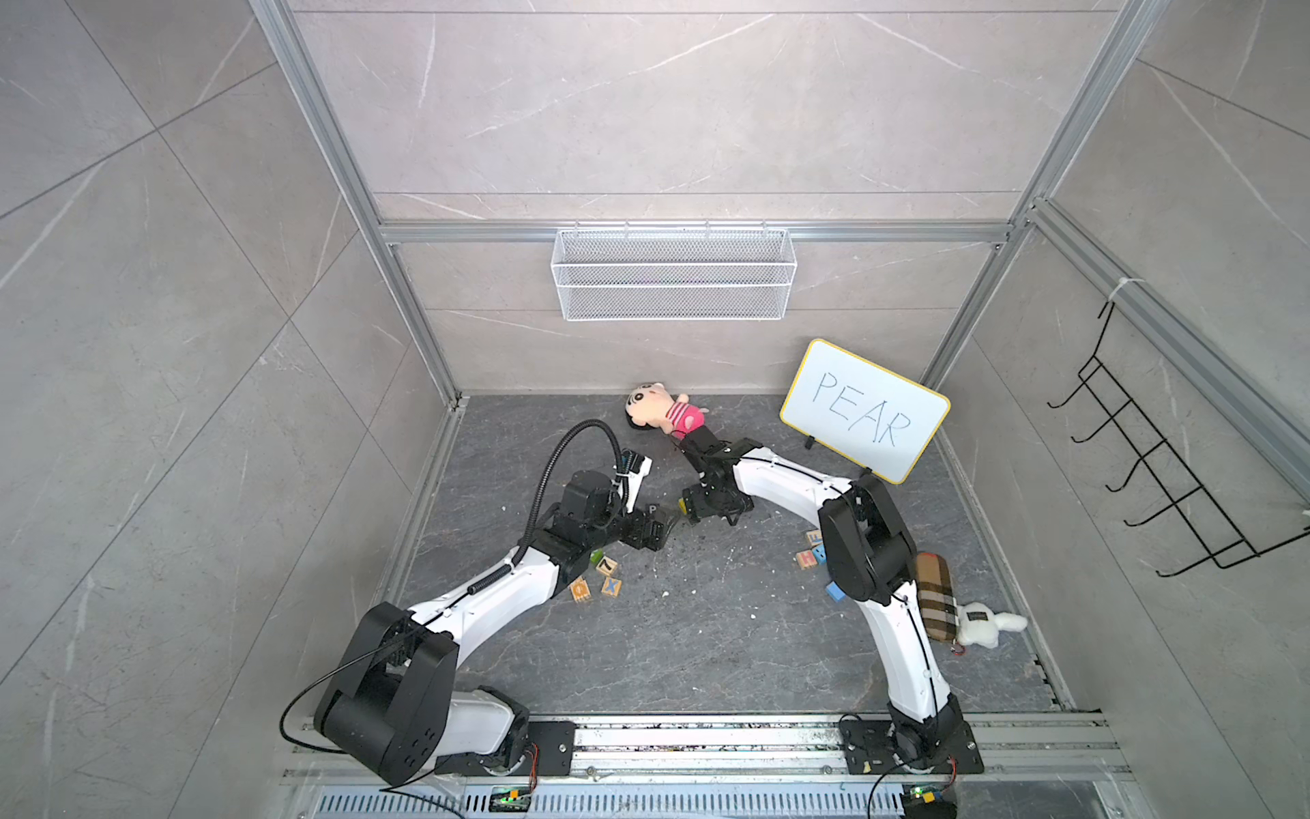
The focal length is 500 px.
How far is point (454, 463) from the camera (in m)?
1.104
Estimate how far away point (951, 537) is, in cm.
99.0
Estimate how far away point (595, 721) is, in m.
0.784
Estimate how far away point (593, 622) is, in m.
0.879
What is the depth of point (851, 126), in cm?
81.2
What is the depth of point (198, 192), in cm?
59.8
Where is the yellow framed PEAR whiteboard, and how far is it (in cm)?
(888, 424), 101.9 cm
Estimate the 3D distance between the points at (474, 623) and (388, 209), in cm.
81.1
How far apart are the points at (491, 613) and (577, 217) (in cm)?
72.0
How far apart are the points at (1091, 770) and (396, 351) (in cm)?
141.6
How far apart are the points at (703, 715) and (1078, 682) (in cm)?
63.6
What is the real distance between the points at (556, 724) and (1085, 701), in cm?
86.1
